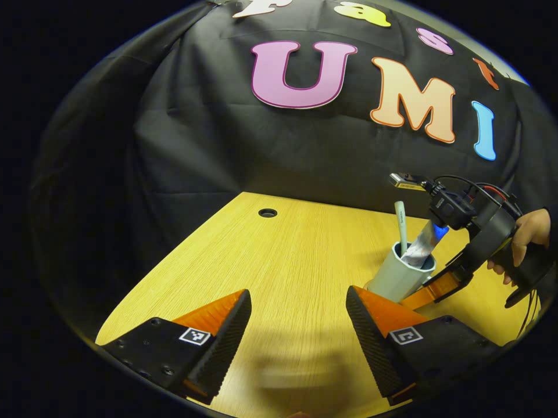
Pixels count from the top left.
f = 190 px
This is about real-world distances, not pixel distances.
distance from pixel 392,121 to pixel 356,88 is roughly 6 in
Subtracting the depth of pixel 331,294 from that of pixel 188,248 gives 3 in.
Of pixel 356,88 and pixel 246,163, the one nearer the lens is pixel 356,88.
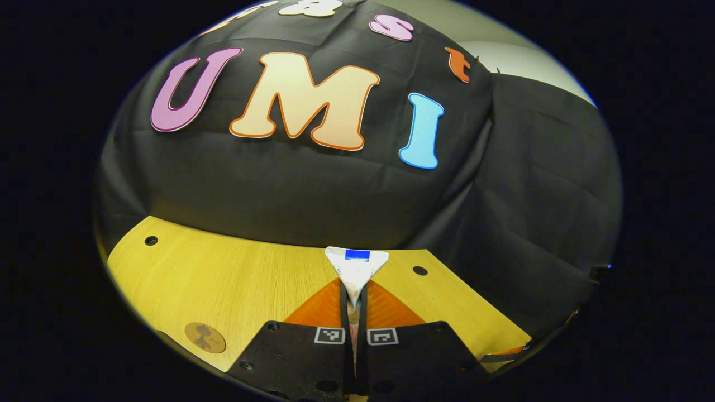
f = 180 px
distance from pixel 366,322 to pixel 343,84 is roughly 21 in
Subtracting the depth of pixel 366,322 from that of pixel 409,157 gives 18 in.
Of pixel 394,97 and pixel 343,84, the one nearer the lens is pixel 343,84.
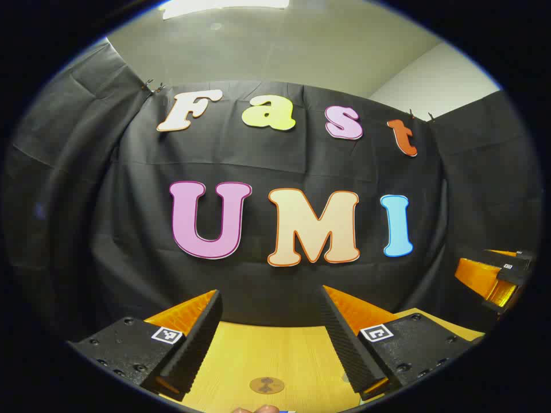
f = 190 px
distance from pixel 349,281 to pixel 210,218 is roughly 23 in
Subtracting the depth of pixel 214,180 from that of pixel 205,99 gives 5 in.
Of pixel 392,98 and pixel 277,282, the one nearer the lens is pixel 277,282.
